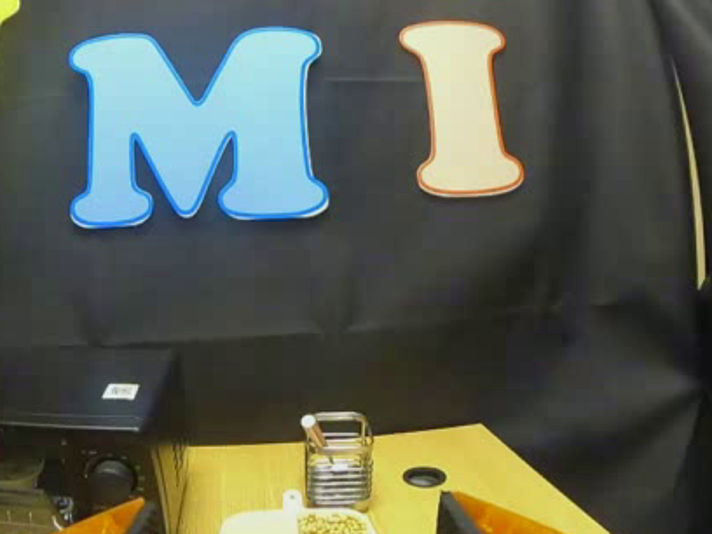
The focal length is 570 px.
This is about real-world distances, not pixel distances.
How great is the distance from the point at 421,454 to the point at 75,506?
0.447m

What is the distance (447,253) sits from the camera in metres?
0.722

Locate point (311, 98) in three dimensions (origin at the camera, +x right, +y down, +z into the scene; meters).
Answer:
(-0.052, -0.240, 0.672)

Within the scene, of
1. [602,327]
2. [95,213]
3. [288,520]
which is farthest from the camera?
[602,327]

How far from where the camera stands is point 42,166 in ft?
1.987

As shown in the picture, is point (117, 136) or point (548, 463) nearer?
point (117, 136)

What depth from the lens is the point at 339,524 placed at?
1.628 feet

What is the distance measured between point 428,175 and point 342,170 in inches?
4.40

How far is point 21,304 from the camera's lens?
24.07 inches

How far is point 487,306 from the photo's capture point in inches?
29.26

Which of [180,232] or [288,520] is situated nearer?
[288,520]

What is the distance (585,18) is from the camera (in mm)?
753

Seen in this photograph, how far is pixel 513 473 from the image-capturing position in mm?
625

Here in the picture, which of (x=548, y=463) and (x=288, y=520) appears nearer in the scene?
(x=288, y=520)

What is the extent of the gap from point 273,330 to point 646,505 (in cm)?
71.8

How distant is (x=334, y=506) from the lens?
21.25 inches

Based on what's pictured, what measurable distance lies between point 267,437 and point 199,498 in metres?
0.153

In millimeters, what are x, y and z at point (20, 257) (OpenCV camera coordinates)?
(-417, -15, 607)

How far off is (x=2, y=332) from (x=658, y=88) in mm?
1038

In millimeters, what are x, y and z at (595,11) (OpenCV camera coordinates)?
(397, -458, 750)

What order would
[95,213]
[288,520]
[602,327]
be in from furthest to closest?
[602,327], [95,213], [288,520]

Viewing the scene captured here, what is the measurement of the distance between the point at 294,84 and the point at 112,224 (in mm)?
299

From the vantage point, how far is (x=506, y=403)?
2.516 feet
